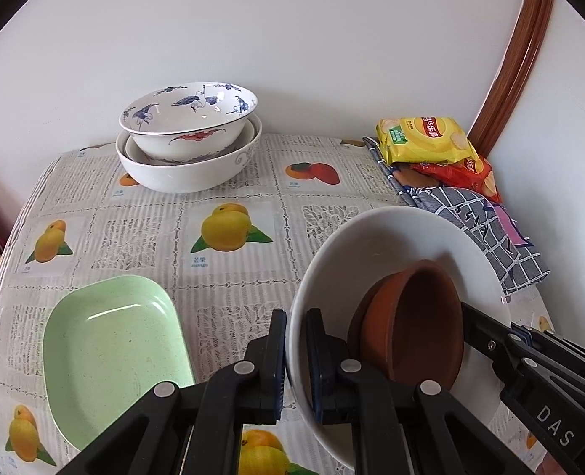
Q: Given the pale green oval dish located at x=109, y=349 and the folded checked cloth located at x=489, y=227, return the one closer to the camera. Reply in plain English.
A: Weighing the pale green oval dish located at x=109, y=349 against the folded checked cloth located at x=489, y=227 for camera distance, the nearer is the pale green oval dish.
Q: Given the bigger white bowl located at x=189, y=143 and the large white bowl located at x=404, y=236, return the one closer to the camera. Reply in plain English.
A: Weighing the bigger white bowl located at x=189, y=143 against the large white bowl located at x=404, y=236 for camera distance, the nearer is the large white bowl.
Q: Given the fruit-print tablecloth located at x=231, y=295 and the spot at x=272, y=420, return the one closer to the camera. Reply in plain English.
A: Weighing the fruit-print tablecloth located at x=231, y=295 against the spot at x=272, y=420 for camera distance, the nearer is the spot at x=272, y=420.
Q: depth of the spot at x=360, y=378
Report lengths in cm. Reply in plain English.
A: The depth of the spot at x=360, y=378 is 6.8 cm.
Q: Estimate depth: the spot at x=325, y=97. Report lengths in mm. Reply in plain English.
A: The spot at x=325, y=97 appears at a camera distance of 423 mm.
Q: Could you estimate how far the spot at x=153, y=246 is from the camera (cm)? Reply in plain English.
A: The spot at x=153, y=246 sits 25.1 cm from the camera.
